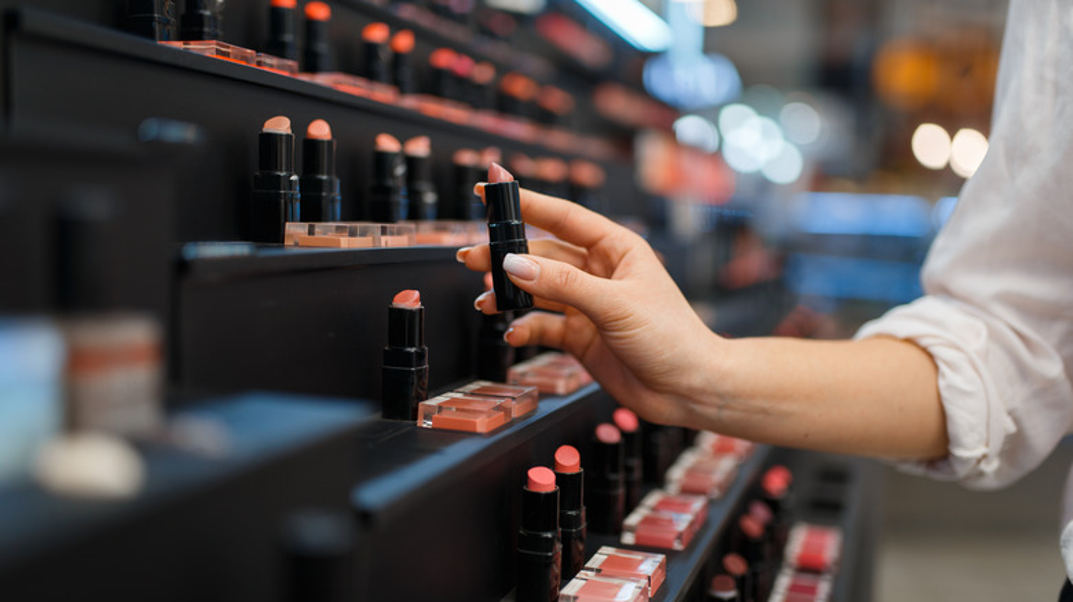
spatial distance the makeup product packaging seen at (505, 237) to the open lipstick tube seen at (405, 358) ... 8.5cm.
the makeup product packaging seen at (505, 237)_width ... 1.9cm.
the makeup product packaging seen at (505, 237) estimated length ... 7.9cm.
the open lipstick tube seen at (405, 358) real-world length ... 7.0cm.
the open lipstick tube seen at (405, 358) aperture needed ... 2.3cm.
